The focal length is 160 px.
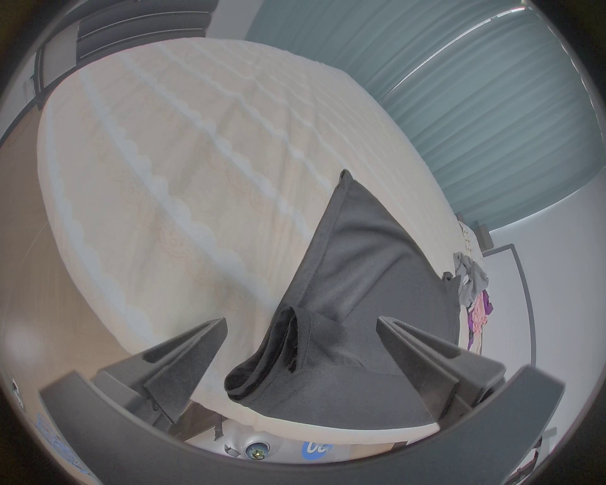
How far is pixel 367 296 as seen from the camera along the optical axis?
0.571 feet

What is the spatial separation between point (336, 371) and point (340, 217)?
166mm

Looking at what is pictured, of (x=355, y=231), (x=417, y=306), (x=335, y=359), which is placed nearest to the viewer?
(x=335, y=359)

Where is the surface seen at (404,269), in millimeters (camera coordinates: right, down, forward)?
(161, 42, 232)

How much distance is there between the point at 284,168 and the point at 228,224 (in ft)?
0.31

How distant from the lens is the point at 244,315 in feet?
0.37

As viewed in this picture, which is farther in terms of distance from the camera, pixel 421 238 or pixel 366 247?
pixel 421 238

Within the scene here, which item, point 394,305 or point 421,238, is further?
point 421,238

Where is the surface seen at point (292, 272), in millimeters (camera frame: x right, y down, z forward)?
(-8, 26, 145)

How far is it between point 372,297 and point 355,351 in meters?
0.06

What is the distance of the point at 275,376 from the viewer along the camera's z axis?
0.10 m

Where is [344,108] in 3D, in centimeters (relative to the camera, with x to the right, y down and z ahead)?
(11.8, -37.0, 36.6)

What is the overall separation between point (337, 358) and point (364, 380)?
56mm

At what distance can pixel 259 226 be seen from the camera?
14.0 cm

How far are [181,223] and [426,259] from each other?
0.41 meters

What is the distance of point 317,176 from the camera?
0.20m

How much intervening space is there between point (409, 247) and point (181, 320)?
0.32 meters

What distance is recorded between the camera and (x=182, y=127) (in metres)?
0.12

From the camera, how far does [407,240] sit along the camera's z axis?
260 mm

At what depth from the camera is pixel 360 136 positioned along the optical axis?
340 millimetres

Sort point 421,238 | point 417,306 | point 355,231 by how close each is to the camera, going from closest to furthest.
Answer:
point 355,231
point 417,306
point 421,238

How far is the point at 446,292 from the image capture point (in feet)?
1.10
